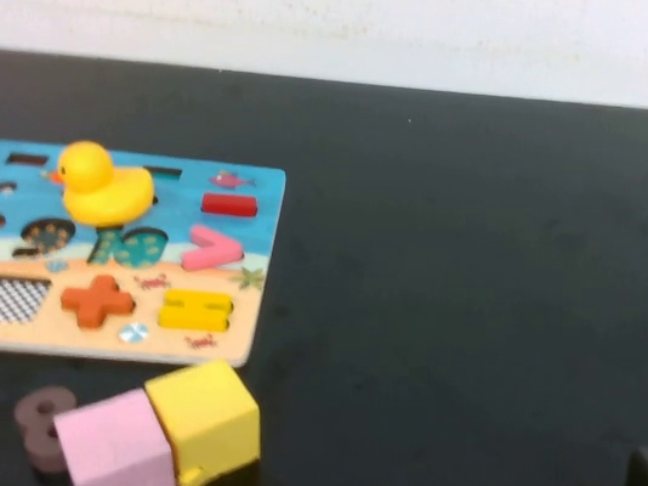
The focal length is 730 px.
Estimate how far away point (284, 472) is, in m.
0.308
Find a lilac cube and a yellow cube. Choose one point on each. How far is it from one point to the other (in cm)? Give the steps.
Lilac cube: pixel (113, 458), depth ≈ 26.4 cm
Yellow cube: pixel (208, 416), depth ≈ 28.2 cm
Difference in the image plane ≈ 3.2 cm
Depth difference = 28.2 - 26.4 = 1.8 cm
Distance = √(difference in the image plane² + depth difference²) = √(3.2² + 1.8²) = 3.7 cm
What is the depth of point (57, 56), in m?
0.549
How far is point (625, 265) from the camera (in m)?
0.442
